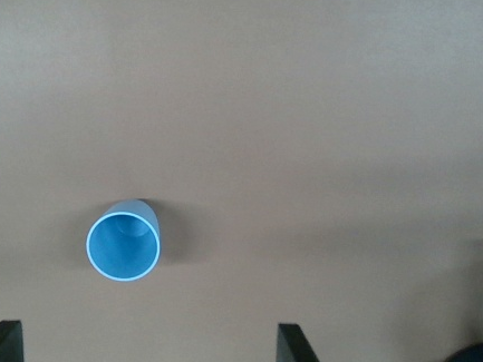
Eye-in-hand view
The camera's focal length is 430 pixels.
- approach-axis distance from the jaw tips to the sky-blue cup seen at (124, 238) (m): 0.38
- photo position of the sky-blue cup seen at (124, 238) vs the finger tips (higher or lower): higher
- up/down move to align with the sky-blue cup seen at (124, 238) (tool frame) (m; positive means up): -0.06
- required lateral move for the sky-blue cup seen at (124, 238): left
